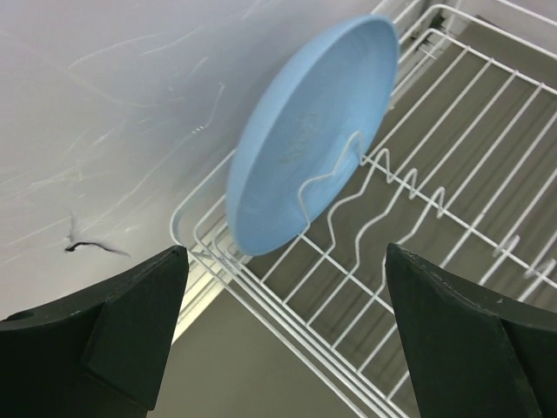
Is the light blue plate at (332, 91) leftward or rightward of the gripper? right
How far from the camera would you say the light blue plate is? roughly 26.1 centimetres
